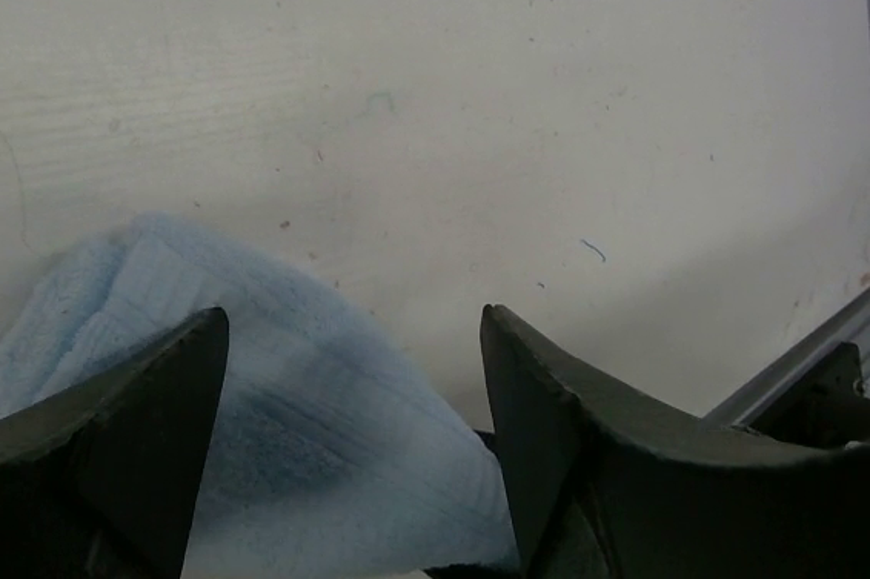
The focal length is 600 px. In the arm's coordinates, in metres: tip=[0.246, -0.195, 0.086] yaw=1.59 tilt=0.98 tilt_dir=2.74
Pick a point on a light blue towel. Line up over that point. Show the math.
Light blue towel: pixel (271, 433)
Where the gripper would land: (305, 301)
Offset right in the picture ≈ -0.012 m
Offset up in the picture ≈ -0.036 m
Picture right, in the arm's axes = (cos(yaw), sin(yaw)) = (cos(1.59), sin(1.59)) = (-0.019, 1.000)
Picture up, in the arm's axes = (-sin(yaw), cos(yaw)) = (-1.000, -0.019)
Move = offset right * picture right + offset up * picture up = -0.012 * (-0.019, 1.000) + (-0.036) * (-1.000, -0.019) = (0.036, -0.011) m
New position = tip + move = (0.246, -0.195) + (0.036, -0.011) = (0.282, -0.206) m
Length of the move = sqrt(0.036^2 + (-0.011)^2) = 0.038 m
Lined up before the move (within 0.02 m)? 0.038 >= 0.02, so no
